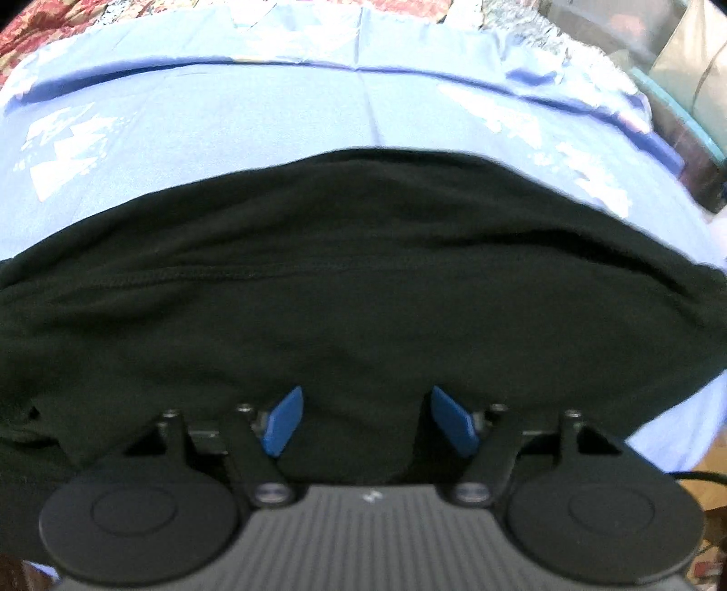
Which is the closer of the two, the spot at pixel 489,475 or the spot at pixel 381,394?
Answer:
The spot at pixel 489,475
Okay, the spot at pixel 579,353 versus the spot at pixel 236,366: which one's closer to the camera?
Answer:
The spot at pixel 236,366
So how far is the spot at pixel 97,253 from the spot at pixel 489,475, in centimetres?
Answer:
22.0 centimeters
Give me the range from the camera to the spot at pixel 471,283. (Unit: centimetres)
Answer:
18.3 centimeters
